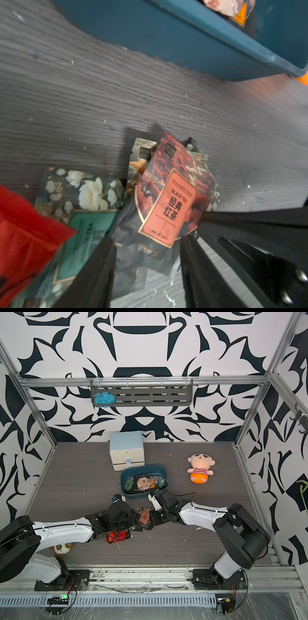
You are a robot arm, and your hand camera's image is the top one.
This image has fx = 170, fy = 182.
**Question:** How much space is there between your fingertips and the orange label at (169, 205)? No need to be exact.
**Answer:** The fingertips are 4 cm from the orange label at (169, 205).

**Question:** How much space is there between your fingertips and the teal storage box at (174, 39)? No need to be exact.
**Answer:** The fingertips are 11 cm from the teal storage box at (174, 39).

